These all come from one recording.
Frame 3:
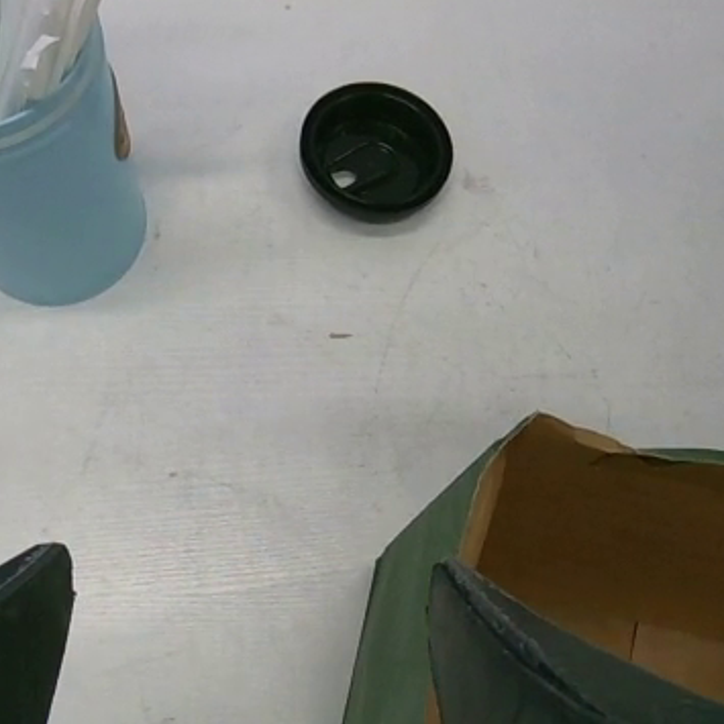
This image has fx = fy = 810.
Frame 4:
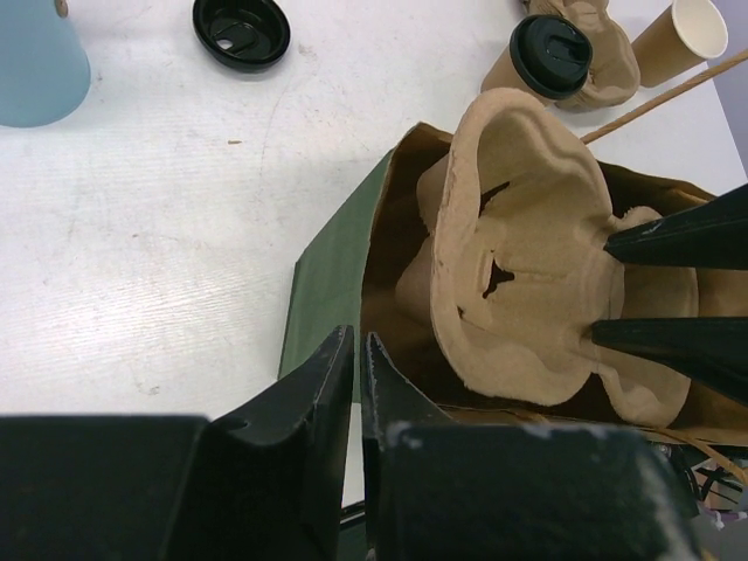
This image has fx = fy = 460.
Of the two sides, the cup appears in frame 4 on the right.
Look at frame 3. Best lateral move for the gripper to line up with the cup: left.
